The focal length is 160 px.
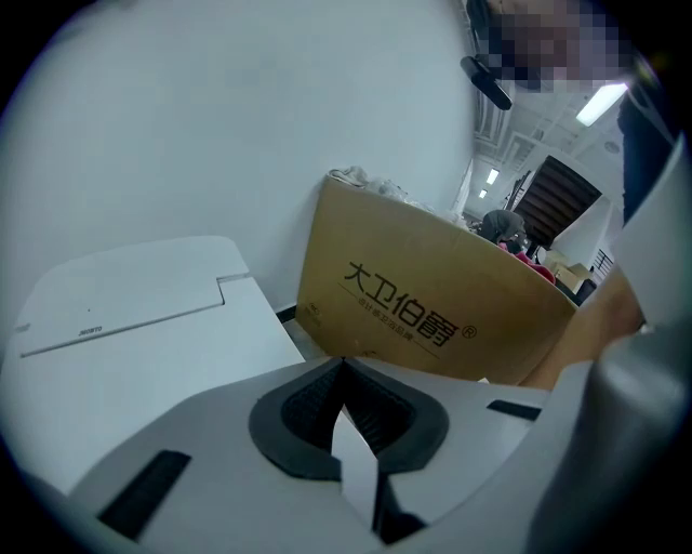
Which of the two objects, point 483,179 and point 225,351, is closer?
point 225,351

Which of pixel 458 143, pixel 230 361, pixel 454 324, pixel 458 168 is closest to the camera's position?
pixel 230 361

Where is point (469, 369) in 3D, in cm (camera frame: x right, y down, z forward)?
(30.4, 22.5, 30.8)

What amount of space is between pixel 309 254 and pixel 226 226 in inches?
11.81

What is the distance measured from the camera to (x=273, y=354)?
0.463 ft

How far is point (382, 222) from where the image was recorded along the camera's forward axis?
0.387 metres

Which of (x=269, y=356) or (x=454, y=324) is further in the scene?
(x=454, y=324)

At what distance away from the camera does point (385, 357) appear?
46.4 cm

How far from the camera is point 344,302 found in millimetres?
527

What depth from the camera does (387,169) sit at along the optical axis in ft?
2.309

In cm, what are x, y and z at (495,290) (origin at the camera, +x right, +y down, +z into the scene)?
(30.3, 2.7, 25.8)

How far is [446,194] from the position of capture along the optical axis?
1930mm

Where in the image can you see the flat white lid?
[131,326]

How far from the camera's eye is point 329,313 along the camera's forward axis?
1.938 feet

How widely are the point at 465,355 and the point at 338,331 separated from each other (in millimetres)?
405

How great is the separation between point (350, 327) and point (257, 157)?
21.92 inches

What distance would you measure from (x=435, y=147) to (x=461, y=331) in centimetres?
138.2

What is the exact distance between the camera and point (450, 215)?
39.2 centimetres

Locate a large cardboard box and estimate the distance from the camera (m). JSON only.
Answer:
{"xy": [433, 304], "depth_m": 0.345}
